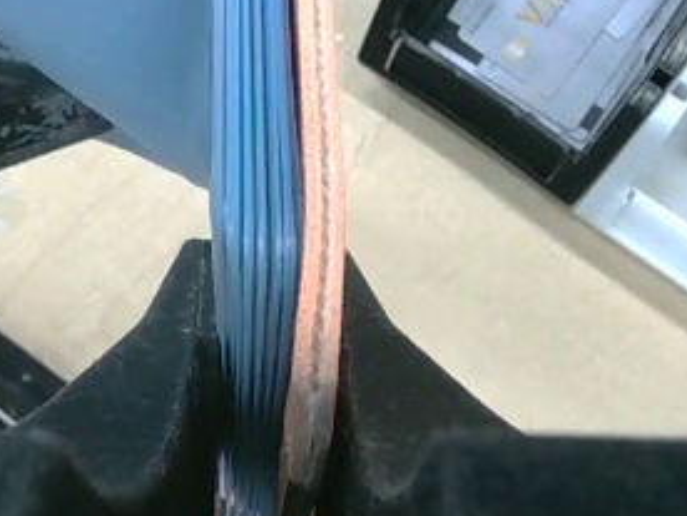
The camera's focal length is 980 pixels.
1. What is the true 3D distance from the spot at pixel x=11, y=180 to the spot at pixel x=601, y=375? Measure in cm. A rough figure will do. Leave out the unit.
31
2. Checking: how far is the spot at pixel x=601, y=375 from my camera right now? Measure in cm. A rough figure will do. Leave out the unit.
47
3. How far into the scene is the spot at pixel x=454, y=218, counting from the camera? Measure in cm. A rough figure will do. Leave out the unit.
48
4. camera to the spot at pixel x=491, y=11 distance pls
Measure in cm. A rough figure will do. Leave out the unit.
46
